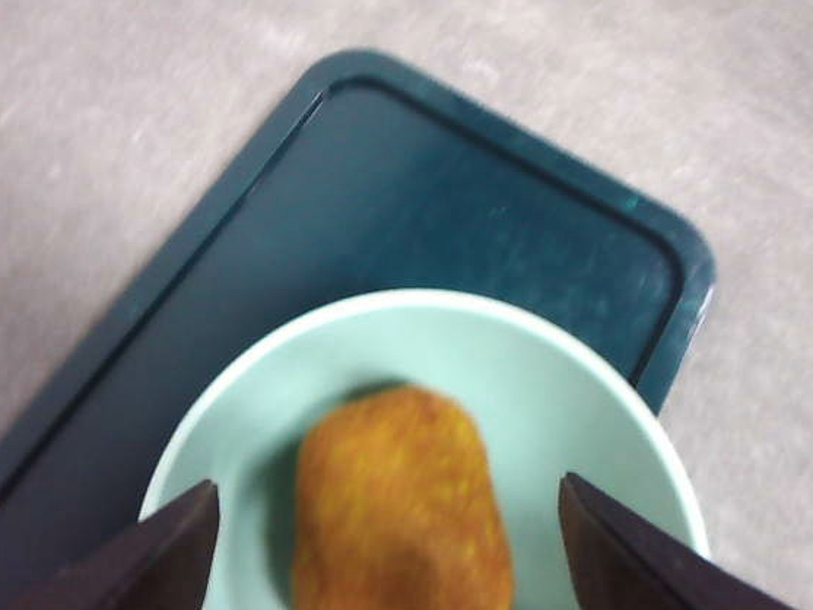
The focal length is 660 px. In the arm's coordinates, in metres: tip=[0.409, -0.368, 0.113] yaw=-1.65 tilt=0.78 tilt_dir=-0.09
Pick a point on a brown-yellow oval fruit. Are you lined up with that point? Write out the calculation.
Brown-yellow oval fruit: pixel (402, 555)
Spot straight below the gripper: (395, 521)
Gap right in the picture ≈ 0.001 m
Gap up in the picture ≈ -0.007 m
Picture right, in the arm's axes = (cos(yaw), sin(yaw)) = (cos(-1.65), sin(-1.65)) = (-0.079, -0.997)
Picture up, in the arm's axes = (-sin(yaw), cos(yaw)) = (0.997, -0.079)
Move = gap right × picture right + gap up × picture up = 0.001 × (-0.079, -0.997) + (-0.007) × (0.997, -0.079) = (-0.007, 0.000) m
Goal = tip + move = (0.409, -0.368) + (-0.007, 0.000) = (0.402, -0.368) m
Distance to move = √((-0.007)² + 0.000²) = 0.007 m
Lined up (within 0.02 m)? 0.007 < 0.02, so yes
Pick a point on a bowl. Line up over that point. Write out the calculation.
Bowl: pixel (553, 412)
Spot straight below the gripper: (395, 521)
Gap right in the picture ≈ 0.042 m
Gap up in the picture ≈ 0.029 m
Picture right, in the arm's axes = (cos(yaw), sin(yaw)) = (cos(-1.65), sin(-1.65)) = (-0.079, -0.997)
Picture up, in the arm's axes = (-sin(yaw), cos(yaw)) = (0.997, -0.079)
Move = gap right × picture right + gap up × picture up = 0.042 × (-0.079, -0.997) + 0.029 × (0.997, -0.079) = (0.026, -0.044) m
Goal = tip + move = (0.409, -0.368) + (0.026, -0.044) = (0.435, -0.412) m
Distance to move = √(0.026² + (-0.044)²) = 0.051 m
Lined up to begin with (within 0.02 m)? 0.051 ≥ 0.02, so no
